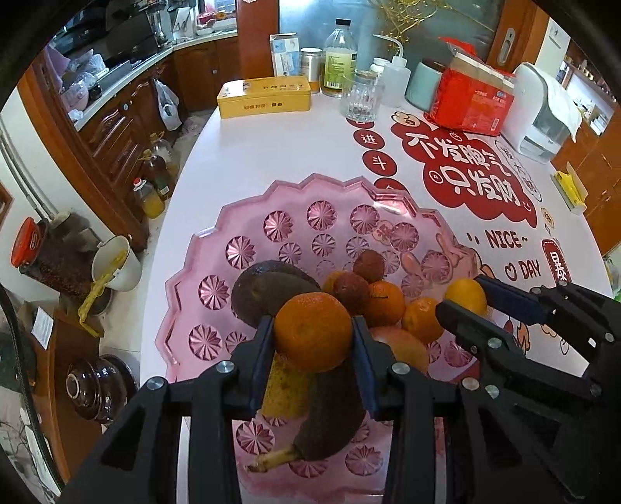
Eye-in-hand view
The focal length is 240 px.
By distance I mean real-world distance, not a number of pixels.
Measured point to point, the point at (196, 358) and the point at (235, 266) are 8.5 centimeters apart.
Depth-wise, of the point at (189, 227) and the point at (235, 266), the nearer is the point at (235, 266).
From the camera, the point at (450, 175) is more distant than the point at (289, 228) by 11.6 centimeters.
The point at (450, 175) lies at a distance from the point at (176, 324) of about 43.5 centimeters.
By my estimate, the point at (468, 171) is 35.3 centimeters from the camera.
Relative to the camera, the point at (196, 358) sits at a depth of 15.5 centimeters.
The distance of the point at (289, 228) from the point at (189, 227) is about 13.8 centimeters.
